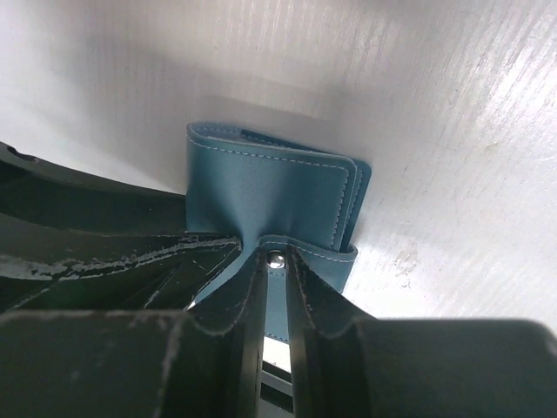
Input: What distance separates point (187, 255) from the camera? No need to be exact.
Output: ~13 cm
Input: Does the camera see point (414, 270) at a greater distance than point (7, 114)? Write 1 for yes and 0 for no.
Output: 0
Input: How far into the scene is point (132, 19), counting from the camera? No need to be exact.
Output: ~14 cm
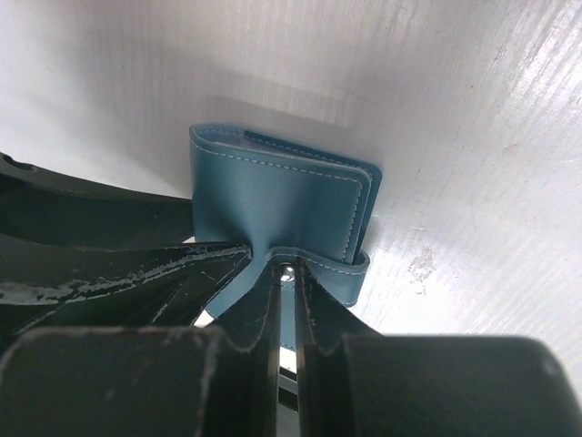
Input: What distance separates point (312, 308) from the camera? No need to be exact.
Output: ~9 cm
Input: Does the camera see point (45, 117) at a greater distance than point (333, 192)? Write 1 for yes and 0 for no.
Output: 1
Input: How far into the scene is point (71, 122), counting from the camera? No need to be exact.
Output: ~17 cm
